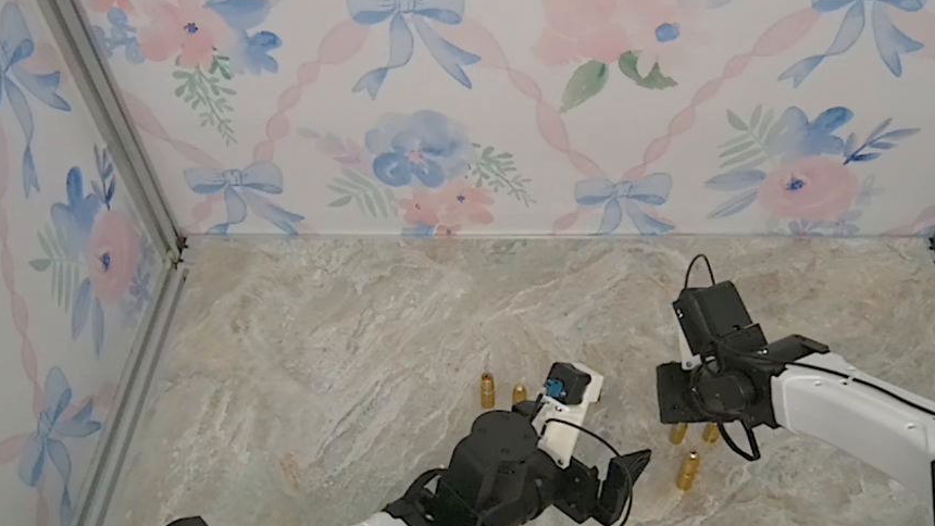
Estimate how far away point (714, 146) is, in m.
1.146
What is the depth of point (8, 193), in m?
0.879
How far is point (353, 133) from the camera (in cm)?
112.2
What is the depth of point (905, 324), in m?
1.136
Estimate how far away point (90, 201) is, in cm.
106.1
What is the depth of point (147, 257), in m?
1.225
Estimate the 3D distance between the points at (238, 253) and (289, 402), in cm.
29.6
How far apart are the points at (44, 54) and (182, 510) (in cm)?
56.0
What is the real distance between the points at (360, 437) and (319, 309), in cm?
22.8
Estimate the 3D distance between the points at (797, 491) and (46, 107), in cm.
100.4
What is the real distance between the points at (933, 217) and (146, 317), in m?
1.197
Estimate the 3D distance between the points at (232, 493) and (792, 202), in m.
0.884
